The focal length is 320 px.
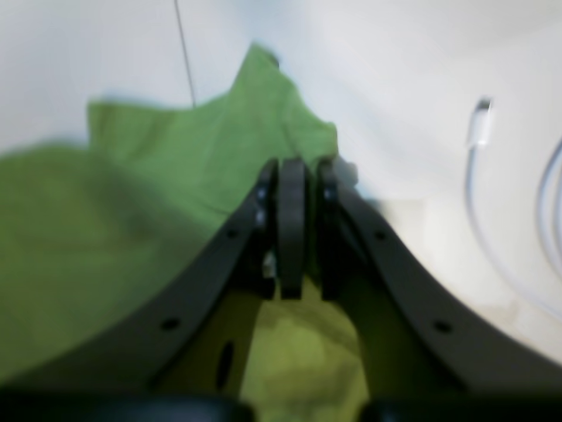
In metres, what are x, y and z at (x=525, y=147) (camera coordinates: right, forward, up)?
(0.135, 0.166, 0.035)

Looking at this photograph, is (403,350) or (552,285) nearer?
(403,350)

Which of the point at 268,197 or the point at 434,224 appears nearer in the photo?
the point at 268,197

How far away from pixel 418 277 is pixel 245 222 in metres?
0.046

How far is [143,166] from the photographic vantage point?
0.188 m

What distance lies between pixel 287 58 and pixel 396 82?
0.063 m

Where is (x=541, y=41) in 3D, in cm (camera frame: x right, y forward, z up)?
(13.6, 15.6, 8.8)

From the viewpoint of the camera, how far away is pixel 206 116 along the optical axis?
0.604 ft

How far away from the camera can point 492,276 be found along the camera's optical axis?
18.3 centimetres

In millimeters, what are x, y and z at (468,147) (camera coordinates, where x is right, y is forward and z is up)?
(105, 173, 36)

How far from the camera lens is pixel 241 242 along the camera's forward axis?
0.265 ft

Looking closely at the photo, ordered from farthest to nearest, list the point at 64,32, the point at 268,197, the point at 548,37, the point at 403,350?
1. the point at 64,32
2. the point at 548,37
3. the point at 268,197
4. the point at 403,350

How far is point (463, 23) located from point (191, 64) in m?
0.154

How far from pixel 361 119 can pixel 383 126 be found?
1.3 centimetres

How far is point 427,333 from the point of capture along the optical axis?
5.3cm

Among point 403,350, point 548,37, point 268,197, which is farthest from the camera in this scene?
point 548,37

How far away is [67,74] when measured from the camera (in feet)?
0.703

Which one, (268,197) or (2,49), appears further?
(2,49)

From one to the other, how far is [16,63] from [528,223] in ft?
1.096

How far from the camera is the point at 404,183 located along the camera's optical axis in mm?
183

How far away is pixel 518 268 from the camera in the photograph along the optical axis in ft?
0.587

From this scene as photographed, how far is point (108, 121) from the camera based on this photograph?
199mm

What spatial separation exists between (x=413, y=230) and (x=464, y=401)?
161mm
